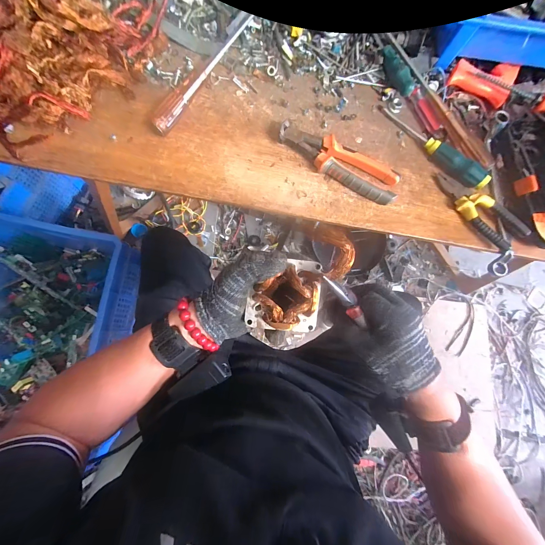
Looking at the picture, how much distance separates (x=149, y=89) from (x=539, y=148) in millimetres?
620

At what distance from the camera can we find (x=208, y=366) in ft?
0.926

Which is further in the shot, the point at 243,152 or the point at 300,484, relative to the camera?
the point at 243,152

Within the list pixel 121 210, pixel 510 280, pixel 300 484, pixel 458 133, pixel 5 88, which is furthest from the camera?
pixel 510 280

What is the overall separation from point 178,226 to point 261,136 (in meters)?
0.753

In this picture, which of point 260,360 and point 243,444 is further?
point 260,360

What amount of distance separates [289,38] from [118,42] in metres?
0.259

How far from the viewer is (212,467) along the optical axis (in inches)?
8.72

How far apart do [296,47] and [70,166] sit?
15.57 inches

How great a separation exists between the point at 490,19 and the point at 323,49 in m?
0.240

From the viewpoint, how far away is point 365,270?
1.097m

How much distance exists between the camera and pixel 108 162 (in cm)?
35.6

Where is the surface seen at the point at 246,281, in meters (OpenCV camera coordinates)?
(-0.027, 0.009, 0.258)

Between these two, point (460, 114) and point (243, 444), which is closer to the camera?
point (243, 444)

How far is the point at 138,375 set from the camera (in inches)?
10.95

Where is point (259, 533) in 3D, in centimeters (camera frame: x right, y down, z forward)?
(-0.9, 17.7, 17.1)

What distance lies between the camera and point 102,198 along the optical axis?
0.766m

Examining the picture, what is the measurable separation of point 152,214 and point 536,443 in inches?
76.79

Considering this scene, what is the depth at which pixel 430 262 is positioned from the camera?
118.7 centimetres

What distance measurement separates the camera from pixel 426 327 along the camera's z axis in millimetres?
1122

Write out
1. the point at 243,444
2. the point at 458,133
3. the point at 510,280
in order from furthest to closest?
1. the point at 510,280
2. the point at 458,133
3. the point at 243,444

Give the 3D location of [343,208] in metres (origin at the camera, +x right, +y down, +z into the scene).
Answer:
(0.107, -0.098, 0.381)

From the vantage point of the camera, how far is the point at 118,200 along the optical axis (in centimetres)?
103.4
